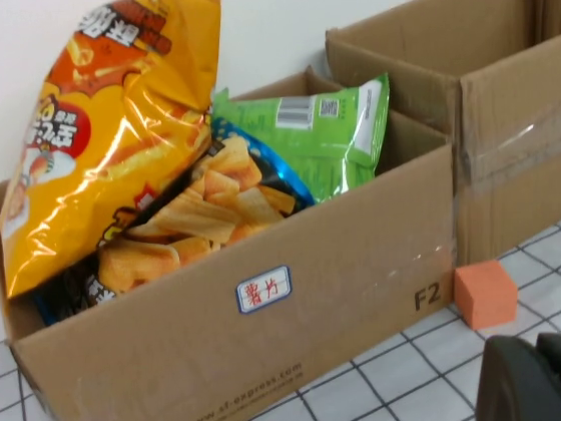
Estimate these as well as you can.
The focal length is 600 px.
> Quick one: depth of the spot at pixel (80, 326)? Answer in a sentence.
The spot at pixel (80, 326) sits about 0.330 m away.
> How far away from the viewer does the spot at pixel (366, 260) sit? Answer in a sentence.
Its depth is about 0.418 m.
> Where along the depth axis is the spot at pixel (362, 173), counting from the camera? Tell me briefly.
Roughly 0.454 m from the viewpoint.
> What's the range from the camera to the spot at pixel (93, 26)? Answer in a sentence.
It's about 0.403 m away.
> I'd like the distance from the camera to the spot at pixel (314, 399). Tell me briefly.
0.441 m.
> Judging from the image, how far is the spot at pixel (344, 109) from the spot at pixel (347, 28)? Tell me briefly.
Around 0.149 m, point to point.
